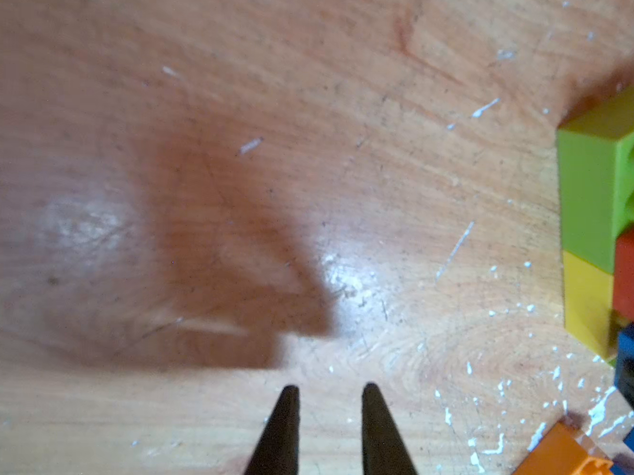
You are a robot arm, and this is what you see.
Moving forward 0.46 inches along where it's aimed, does the hand stay short of the lime-green studded plastic brick located at <629, 146>? (yes/no)
Answer:
Yes
left or right to line up w/ the lime-green studded plastic brick located at <629, 146>?
Answer:
right
Tell me whether the hand should shift up or down, as the wrist camera sees it, to point at the lime-green studded plastic brick located at <629, 146>.
Answer:
up
